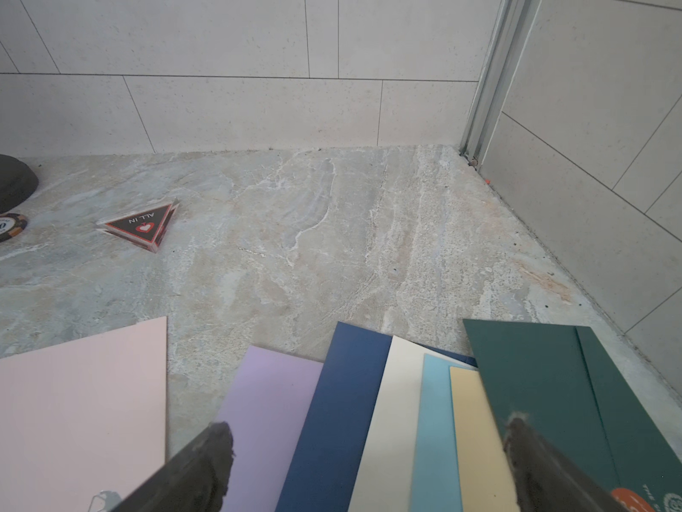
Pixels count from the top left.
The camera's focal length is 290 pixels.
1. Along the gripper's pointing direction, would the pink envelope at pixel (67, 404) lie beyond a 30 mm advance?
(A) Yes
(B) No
A
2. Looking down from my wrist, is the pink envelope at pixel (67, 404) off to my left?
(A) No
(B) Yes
B
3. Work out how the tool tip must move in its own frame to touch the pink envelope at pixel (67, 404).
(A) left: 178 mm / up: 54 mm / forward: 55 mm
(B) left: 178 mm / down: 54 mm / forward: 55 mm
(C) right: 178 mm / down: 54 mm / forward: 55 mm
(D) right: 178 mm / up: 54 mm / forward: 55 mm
B
